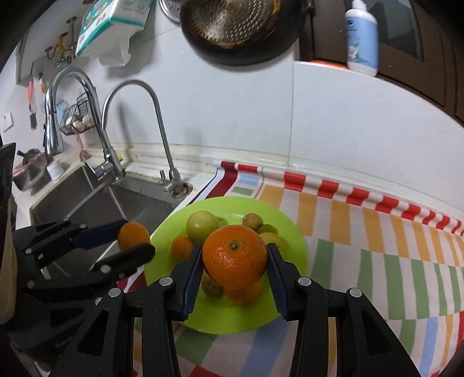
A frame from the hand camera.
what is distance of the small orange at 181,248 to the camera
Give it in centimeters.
21.5
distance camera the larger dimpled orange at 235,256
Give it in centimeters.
9.4
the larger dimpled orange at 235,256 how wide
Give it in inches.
1.5
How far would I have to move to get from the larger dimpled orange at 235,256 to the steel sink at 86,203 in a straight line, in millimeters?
537
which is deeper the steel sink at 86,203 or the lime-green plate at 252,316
steel sink
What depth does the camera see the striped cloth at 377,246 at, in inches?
8.5
